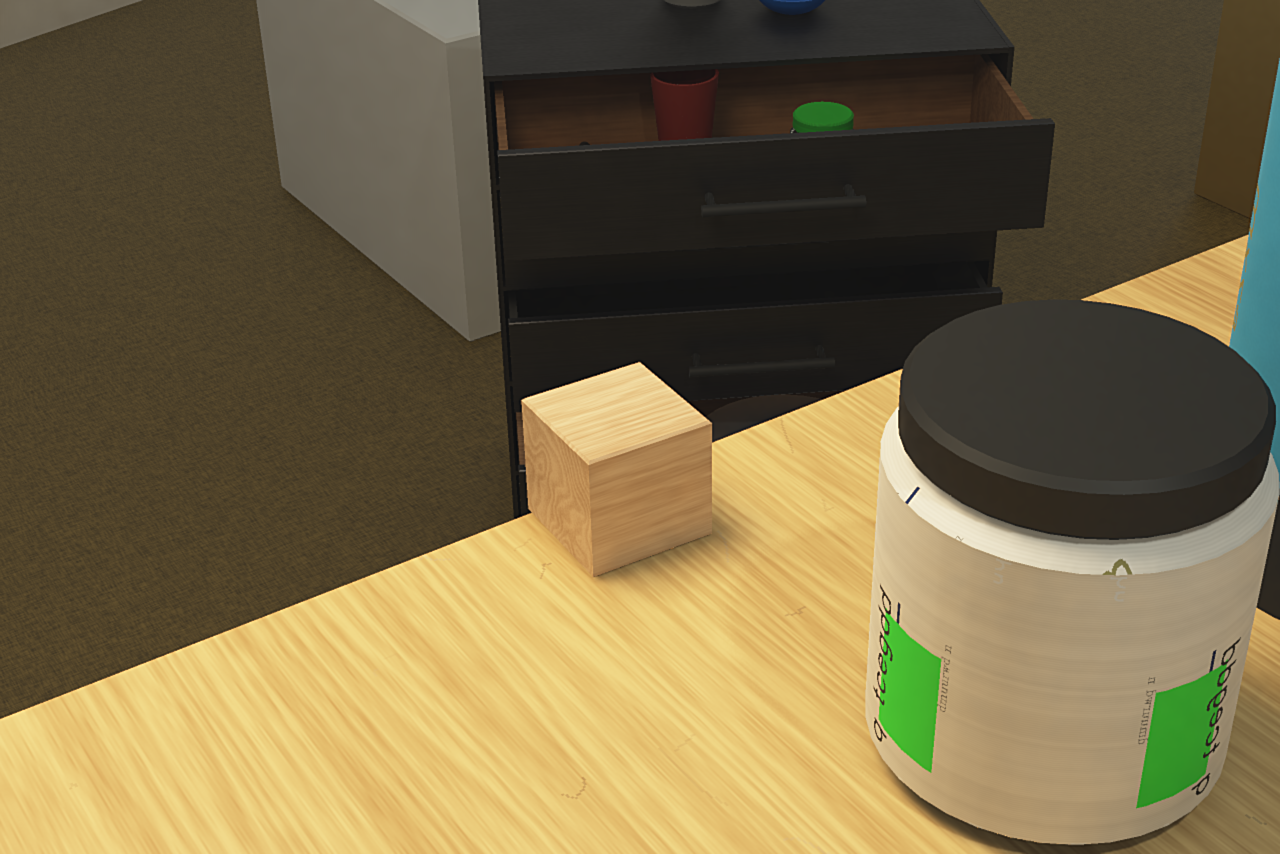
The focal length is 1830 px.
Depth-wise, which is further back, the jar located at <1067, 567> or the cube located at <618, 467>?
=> cube
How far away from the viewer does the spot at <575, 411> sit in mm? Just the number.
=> 525
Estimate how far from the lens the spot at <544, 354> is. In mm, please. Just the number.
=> 1856
